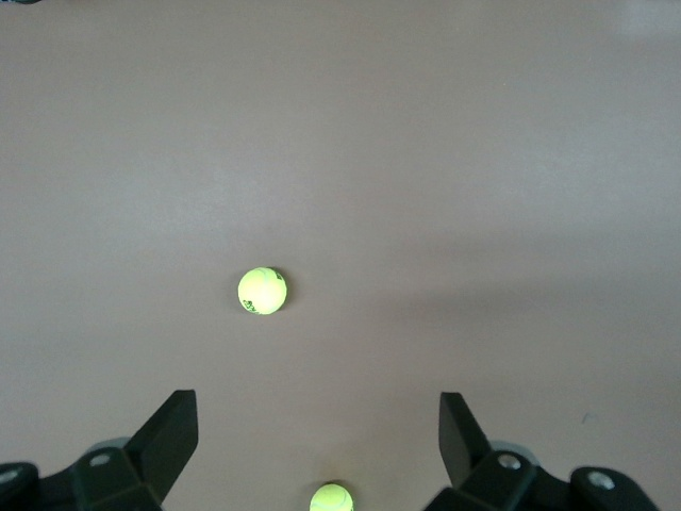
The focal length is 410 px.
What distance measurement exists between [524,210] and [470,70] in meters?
0.220

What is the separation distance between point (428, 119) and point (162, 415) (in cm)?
57.1

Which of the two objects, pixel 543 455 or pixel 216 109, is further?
pixel 543 455

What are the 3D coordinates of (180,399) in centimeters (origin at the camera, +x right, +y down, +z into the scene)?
(-5.5, 4.7, 13.9)

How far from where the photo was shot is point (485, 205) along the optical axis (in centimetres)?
61.8

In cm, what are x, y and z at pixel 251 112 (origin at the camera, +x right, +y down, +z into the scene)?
(-13.6, -21.7, 60.5)

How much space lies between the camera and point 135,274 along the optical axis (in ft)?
2.067

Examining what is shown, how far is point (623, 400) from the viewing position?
2.130 feet

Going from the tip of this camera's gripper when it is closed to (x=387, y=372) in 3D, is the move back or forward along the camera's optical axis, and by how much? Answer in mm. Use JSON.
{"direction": "forward", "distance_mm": 481}

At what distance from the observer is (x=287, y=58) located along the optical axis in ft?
1.956

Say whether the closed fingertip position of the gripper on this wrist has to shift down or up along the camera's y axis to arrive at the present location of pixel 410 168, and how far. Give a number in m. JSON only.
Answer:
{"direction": "up", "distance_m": 0.198}

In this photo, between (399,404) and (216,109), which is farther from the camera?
(399,404)

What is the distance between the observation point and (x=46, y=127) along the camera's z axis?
0.607 meters

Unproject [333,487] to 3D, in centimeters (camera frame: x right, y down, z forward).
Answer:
(-1.6, 35.7, 64.5)

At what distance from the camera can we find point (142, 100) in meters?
0.603

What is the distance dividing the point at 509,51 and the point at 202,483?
821 mm

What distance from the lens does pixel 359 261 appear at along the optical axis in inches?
24.70

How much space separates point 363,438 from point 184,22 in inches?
26.90

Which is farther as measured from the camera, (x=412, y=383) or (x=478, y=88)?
(x=412, y=383)

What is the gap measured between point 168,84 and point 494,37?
47.9cm

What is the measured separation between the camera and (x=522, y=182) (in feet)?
2.018

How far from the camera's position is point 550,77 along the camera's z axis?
0.599 metres

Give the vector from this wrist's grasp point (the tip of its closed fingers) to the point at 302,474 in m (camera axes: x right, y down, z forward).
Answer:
(-0.056, 0.285, 0.501)

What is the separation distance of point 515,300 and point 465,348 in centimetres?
10.6

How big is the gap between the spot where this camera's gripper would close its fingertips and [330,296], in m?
0.469
